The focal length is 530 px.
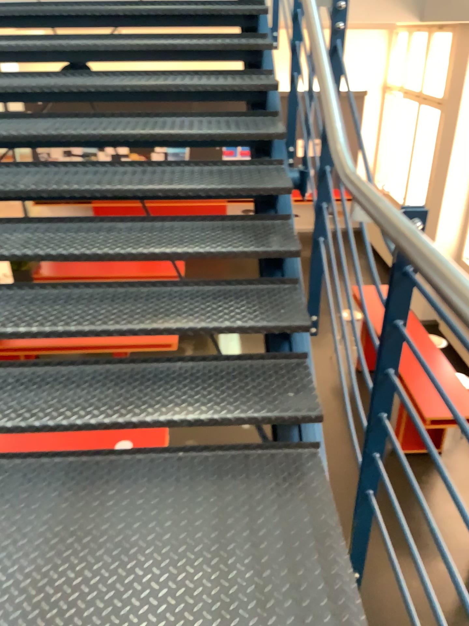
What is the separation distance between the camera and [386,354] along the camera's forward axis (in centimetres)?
124

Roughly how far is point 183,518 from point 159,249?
40.4 inches

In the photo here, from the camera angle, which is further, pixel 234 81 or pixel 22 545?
pixel 234 81

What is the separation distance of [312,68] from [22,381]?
1396 mm

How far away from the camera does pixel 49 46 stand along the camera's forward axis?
111 inches

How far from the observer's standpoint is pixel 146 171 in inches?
94.7

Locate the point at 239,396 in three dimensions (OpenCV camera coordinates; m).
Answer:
(0.02, 0.31, 1.82)

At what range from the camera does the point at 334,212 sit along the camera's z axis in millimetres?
1655

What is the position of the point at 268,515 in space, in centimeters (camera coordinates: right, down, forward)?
(10, 62, 156)

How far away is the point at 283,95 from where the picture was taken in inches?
101

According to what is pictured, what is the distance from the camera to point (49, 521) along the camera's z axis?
154 centimetres

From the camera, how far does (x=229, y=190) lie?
7.43ft

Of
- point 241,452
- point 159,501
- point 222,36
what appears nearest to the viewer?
point 159,501

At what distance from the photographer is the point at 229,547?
1.47 m

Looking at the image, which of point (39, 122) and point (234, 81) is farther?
point (234, 81)

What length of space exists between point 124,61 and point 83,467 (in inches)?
86.4

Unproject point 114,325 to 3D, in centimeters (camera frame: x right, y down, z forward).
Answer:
(-42, 7, 187)

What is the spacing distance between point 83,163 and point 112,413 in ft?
4.01

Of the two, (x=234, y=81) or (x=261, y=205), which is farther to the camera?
(x=234, y=81)

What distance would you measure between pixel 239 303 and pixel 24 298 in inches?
32.6

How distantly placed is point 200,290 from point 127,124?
102cm

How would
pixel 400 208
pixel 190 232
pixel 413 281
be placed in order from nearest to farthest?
pixel 400 208 < pixel 413 281 < pixel 190 232

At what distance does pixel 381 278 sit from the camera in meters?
1.23
